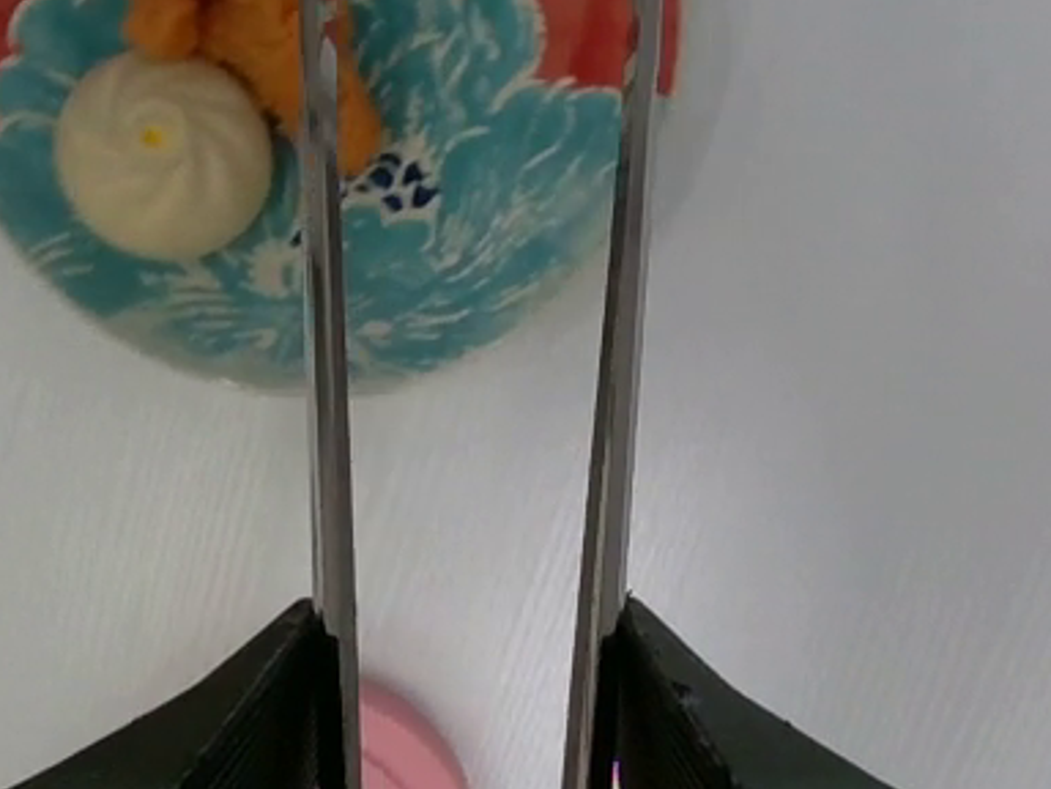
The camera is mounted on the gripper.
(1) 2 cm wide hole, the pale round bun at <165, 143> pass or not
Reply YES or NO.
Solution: NO
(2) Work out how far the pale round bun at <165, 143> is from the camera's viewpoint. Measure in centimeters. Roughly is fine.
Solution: 29
